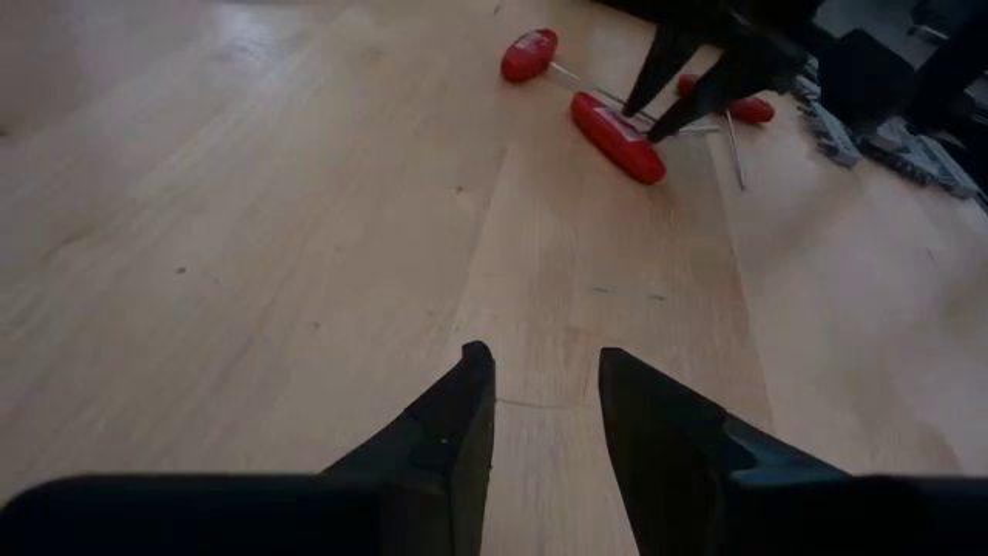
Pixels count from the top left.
For horizontal centring in the image, the red T-handled driver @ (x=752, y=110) has to move to the left.
To place the red handle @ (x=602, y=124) at the red T-handled driver, the robot would have to move it horizontally to the right in the image.
